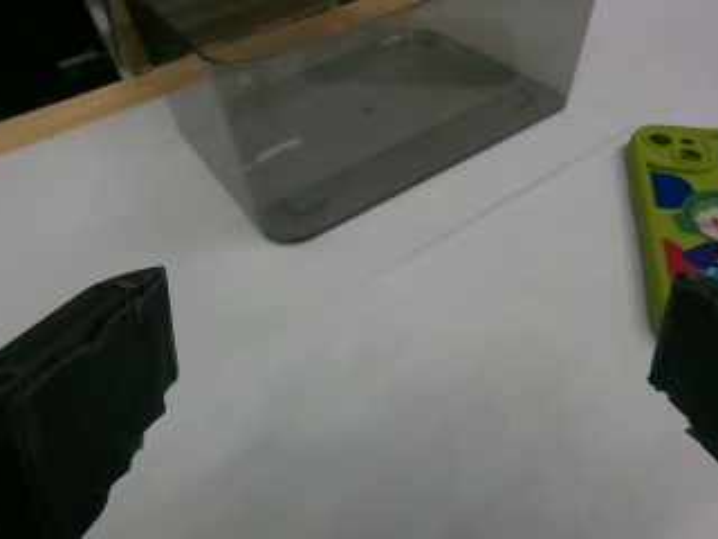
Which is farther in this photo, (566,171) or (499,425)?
(566,171)

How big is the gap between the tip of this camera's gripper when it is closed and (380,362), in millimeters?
97

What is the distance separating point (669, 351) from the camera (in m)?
0.082

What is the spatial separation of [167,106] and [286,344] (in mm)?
241

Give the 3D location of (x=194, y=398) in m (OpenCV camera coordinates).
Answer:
(-0.068, 0.053, 0.201)

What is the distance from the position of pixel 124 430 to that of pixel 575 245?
0.222 meters

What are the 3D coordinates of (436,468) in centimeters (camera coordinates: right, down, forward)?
(2.8, 7.2, 17.4)

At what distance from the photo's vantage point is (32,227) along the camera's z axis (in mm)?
282

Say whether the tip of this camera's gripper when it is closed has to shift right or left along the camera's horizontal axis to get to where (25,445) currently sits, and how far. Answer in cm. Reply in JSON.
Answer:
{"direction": "left", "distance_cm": 4.9}

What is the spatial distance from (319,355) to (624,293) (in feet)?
0.458

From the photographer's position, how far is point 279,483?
17.6cm

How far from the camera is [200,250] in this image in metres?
0.258

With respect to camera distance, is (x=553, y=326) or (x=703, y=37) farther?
(x=703, y=37)

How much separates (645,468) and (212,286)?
197mm

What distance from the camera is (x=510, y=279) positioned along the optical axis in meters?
0.228

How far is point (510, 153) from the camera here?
0.291 meters

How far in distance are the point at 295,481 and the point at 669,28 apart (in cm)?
43.3

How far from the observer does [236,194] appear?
10.34 inches

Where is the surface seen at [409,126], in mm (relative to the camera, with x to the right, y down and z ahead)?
(26, -72, 247)

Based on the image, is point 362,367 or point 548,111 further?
point 548,111

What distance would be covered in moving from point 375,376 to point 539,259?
3.94 inches

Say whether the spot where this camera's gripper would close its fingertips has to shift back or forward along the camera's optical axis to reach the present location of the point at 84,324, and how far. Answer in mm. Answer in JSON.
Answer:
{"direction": "back", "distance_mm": 46}

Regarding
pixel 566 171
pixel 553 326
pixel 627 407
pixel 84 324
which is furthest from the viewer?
pixel 566 171

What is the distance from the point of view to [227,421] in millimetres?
194

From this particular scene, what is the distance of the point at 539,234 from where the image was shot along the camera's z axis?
0.245 metres

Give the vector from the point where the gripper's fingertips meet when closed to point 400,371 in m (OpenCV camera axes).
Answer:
(0.005, 0.035, 0.088)

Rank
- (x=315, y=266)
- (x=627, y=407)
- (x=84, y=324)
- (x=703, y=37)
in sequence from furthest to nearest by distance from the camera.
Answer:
(x=703, y=37), (x=315, y=266), (x=627, y=407), (x=84, y=324)
